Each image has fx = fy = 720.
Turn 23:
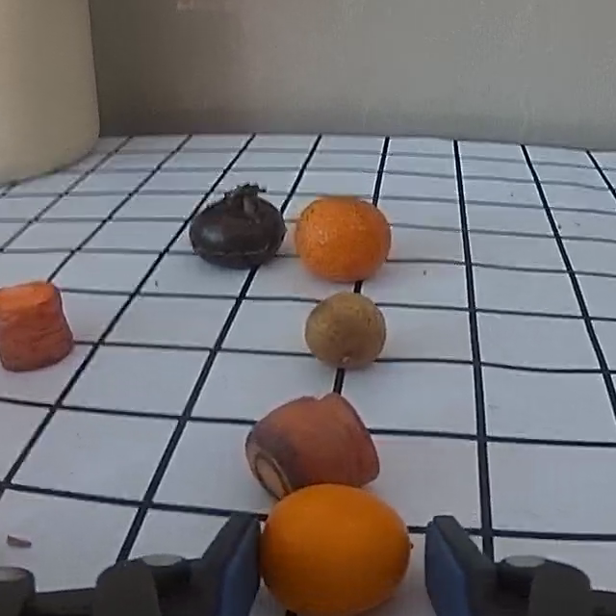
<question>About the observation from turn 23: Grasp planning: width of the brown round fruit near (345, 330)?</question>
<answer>28 millimeters</answer>
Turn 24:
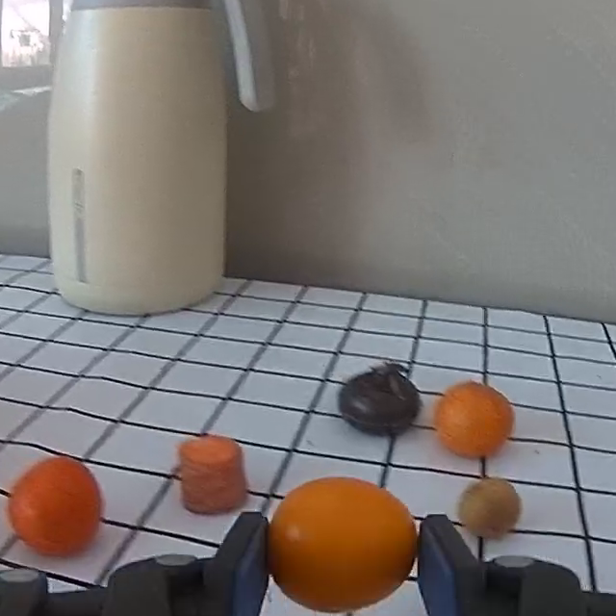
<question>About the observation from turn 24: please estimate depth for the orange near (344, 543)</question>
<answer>133 millimeters</answer>
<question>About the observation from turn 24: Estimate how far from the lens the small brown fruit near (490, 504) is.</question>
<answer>289 millimeters</answer>
